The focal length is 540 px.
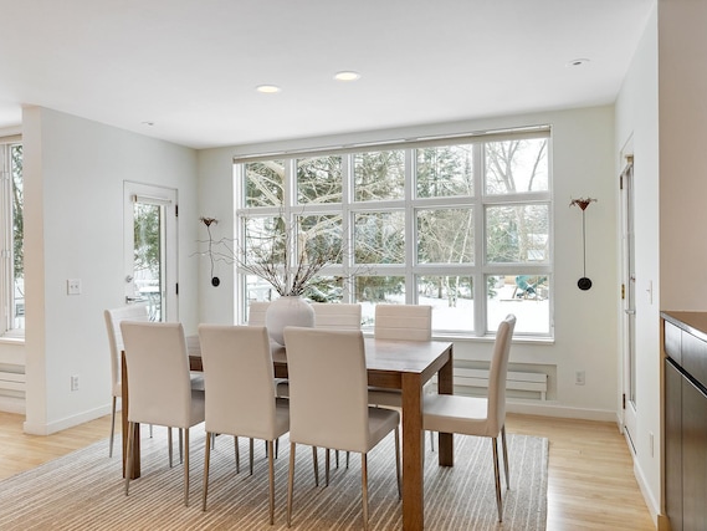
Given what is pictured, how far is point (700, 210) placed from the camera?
249 cm

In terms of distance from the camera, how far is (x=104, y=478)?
320cm

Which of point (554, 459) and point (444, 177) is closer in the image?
point (554, 459)

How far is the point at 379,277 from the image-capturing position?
16.9ft

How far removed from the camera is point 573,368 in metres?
4.45

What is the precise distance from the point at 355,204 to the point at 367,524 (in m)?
3.25

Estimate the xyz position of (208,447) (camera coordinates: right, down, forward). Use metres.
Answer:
(-0.76, 0.94, 2.77)

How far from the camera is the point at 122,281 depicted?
15.7 feet

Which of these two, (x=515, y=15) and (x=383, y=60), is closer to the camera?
(x=515, y=15)

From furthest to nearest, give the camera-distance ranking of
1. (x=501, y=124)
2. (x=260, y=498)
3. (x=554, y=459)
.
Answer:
(x=501, y=124)
(x=554, y=459)
(x=260, y=498)

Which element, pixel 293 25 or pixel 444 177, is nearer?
pixel 293 25

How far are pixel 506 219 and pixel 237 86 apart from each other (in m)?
2.51

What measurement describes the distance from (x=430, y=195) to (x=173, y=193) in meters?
2.59

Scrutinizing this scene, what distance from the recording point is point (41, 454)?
3616 mm

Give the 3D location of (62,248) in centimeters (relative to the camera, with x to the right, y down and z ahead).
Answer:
(-231, -14, 419)

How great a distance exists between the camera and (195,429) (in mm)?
4097

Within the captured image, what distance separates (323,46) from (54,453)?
3214 millimetres

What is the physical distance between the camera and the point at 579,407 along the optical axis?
4.45 m

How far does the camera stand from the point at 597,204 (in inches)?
172

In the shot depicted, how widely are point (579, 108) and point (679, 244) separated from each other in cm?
225

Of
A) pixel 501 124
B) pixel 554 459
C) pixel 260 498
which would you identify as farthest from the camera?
pixel 501 124

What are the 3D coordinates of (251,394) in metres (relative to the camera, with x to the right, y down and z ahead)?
(-0.52, 0.65, 2.71)

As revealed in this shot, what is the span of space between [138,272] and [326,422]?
3164 millimetres
